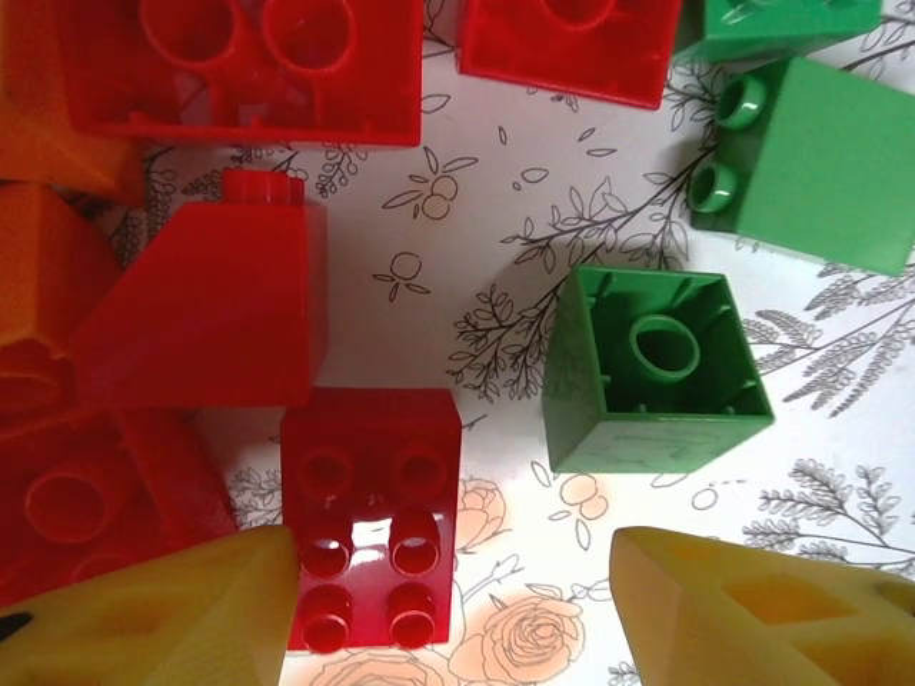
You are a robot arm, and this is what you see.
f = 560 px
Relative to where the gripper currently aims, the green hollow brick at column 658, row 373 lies 0.03 metres to the right and 0.02 metres up.
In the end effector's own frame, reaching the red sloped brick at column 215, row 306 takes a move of 0.04 metres to the left, 0.04 metres up and 0.00 metres forward.
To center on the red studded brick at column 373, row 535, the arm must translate left.
